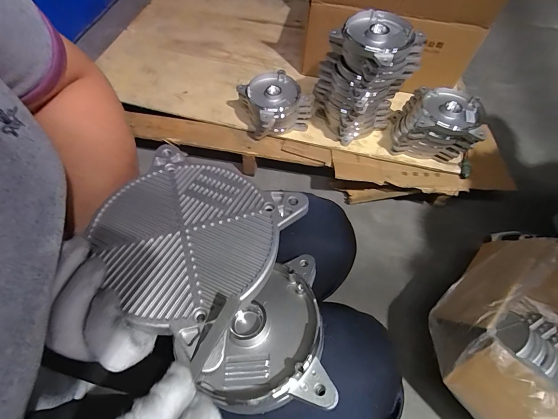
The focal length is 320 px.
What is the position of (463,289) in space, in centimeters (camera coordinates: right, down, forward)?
(34.4, 14.8, 59.9)

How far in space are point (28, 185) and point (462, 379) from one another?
617 millimetres

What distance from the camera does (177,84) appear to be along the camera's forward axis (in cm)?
90.2

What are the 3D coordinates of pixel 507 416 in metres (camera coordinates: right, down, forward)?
(0.331, 0.301, 0.469)

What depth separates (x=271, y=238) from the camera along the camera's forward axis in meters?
0.23

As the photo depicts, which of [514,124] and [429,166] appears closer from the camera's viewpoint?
[429,166]

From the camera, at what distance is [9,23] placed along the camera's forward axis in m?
0.22

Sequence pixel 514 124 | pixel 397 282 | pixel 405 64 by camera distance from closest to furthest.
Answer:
pixel 405 64
pixel 397 282
pixel 514 124

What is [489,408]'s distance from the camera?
0.49 metres

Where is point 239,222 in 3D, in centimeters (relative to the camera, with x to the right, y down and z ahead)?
(-3.0, 1.0, 23.8)

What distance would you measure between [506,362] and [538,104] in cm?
101.9

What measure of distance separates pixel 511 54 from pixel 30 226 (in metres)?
1.59

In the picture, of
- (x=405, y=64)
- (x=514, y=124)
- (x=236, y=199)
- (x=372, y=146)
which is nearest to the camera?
(x=236, y=199)

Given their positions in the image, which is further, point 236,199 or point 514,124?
point 514,124

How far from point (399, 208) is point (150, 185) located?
2.397ft

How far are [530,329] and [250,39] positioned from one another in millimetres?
1048

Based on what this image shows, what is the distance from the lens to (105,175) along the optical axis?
0.942ft

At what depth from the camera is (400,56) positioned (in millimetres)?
625

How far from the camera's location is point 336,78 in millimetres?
709

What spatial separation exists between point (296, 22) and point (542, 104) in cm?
87.9

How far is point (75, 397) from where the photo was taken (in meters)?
0.23

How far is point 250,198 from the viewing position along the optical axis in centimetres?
25.3

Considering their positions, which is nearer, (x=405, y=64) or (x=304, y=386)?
(x=304, y=386)
